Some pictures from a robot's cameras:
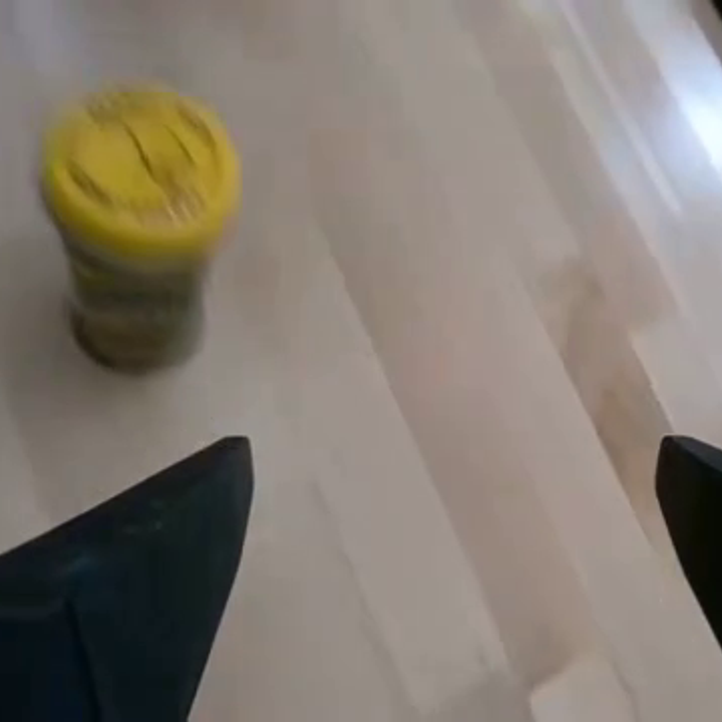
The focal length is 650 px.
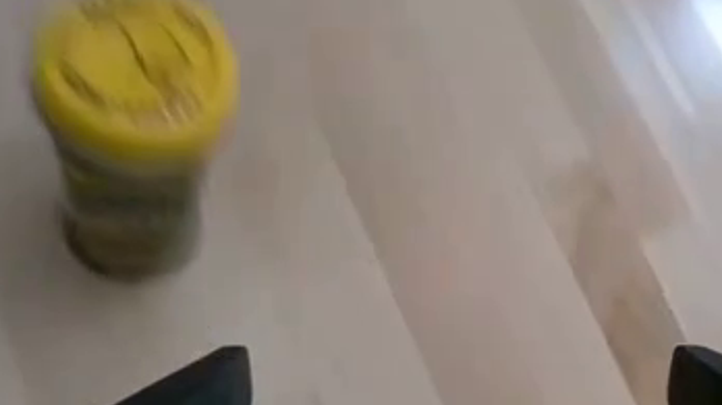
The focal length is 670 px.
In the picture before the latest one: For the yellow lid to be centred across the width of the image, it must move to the right.
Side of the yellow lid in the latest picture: left.
